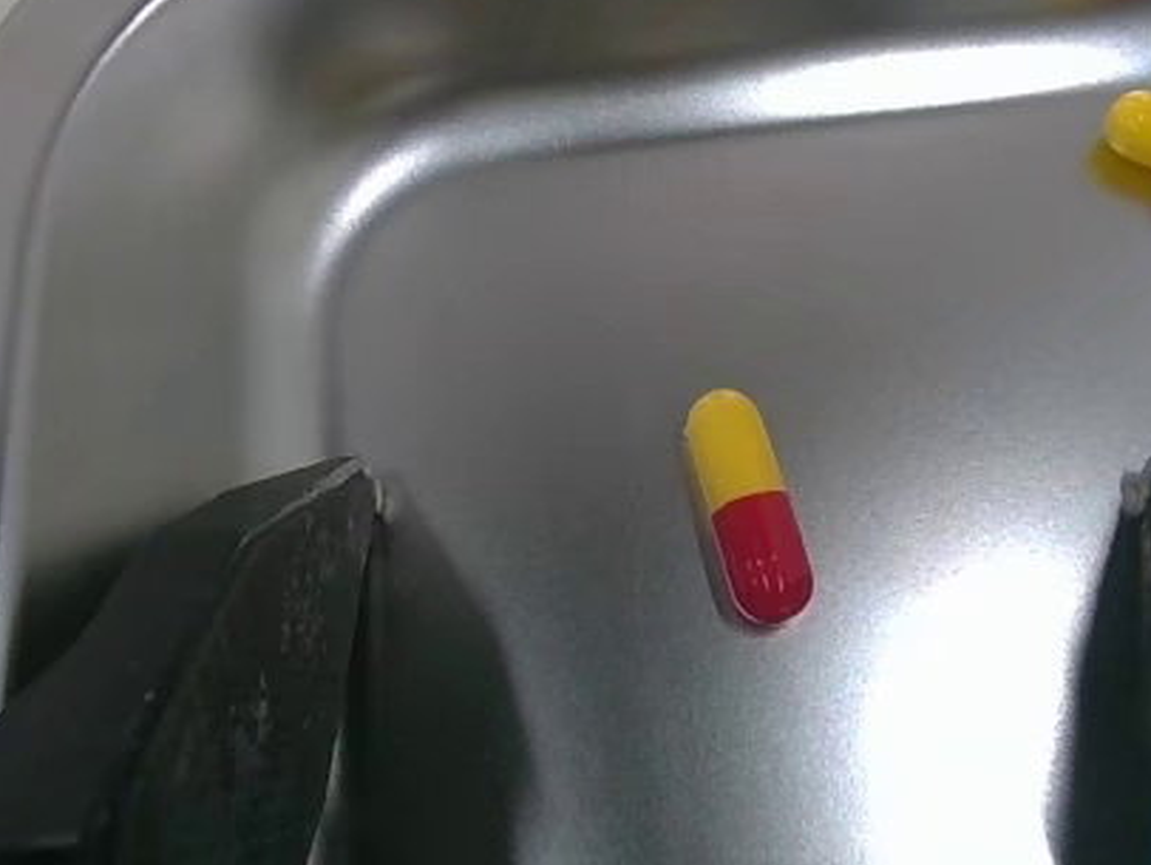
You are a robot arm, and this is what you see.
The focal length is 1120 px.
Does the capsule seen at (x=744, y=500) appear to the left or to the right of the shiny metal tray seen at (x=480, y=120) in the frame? right
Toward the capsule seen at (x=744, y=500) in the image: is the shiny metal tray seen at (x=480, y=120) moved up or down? down
